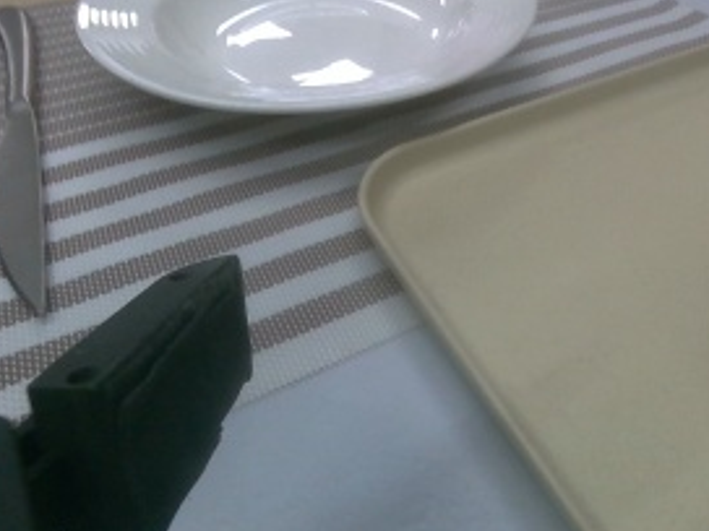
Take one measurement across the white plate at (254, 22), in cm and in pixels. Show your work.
Actual size ≈ 19.9 cm
Edge pixels: (76, 22), (530, 22)
Size in the image = 530 - 76 = 454 px
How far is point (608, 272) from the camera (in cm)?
19.9
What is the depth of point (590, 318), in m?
0.185
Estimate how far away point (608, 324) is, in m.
0.185
